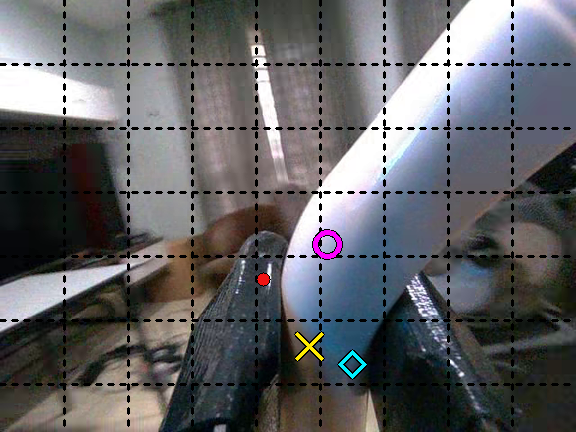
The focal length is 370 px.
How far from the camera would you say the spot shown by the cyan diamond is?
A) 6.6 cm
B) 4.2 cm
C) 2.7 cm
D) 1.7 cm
A) 6.6 cm
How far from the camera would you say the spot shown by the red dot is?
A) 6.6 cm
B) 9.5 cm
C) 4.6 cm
A) 6.6 cm
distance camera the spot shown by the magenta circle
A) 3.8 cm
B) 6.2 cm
B) 6.2 cm
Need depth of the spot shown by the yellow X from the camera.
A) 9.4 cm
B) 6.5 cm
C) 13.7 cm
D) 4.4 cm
B) 6.5 cm
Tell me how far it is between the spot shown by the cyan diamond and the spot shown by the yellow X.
0.9 cm
